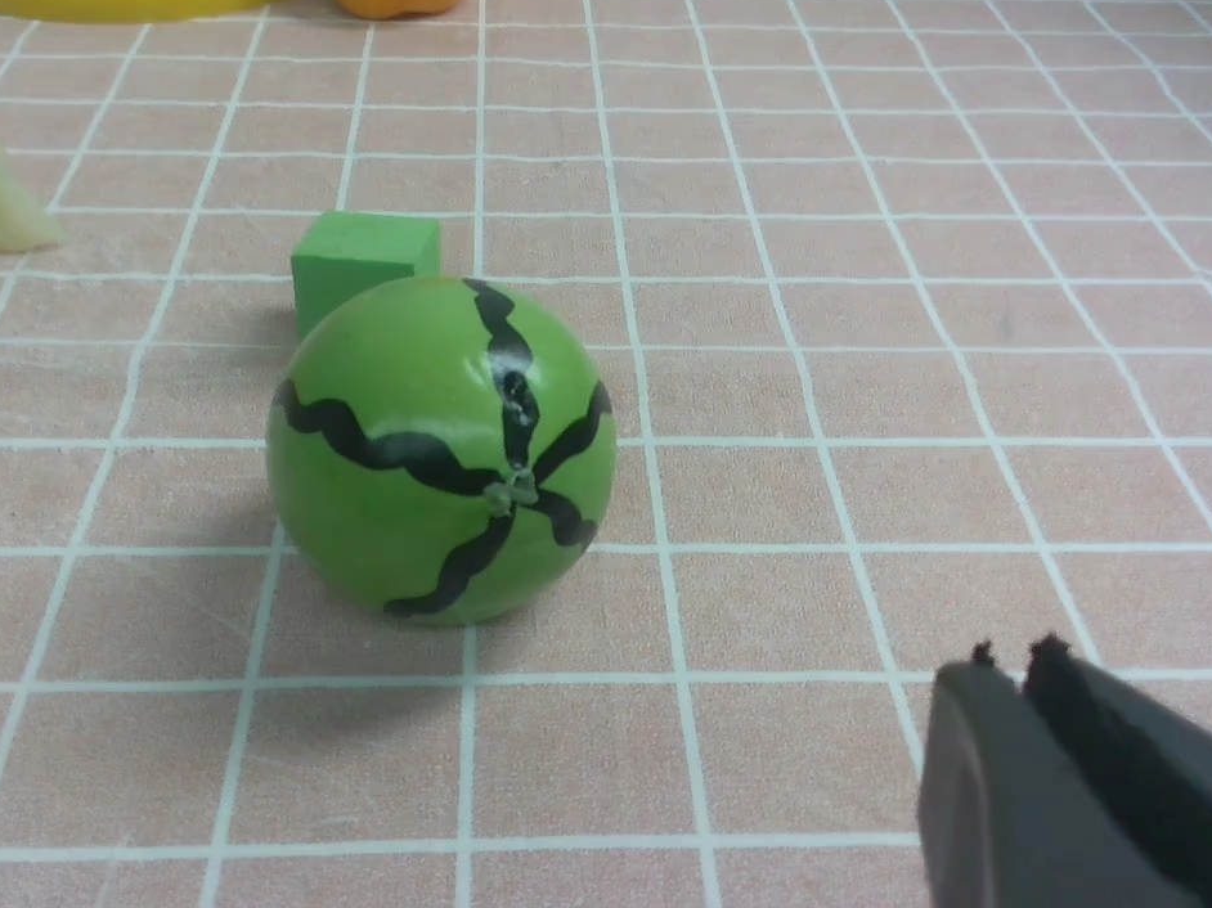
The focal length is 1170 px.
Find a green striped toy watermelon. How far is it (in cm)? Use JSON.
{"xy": [441, 450], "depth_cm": 22.6}
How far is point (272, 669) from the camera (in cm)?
26.7
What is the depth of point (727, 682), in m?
0.266
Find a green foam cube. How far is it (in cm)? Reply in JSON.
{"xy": [362, 260], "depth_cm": 31.8}
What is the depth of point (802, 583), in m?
0.288
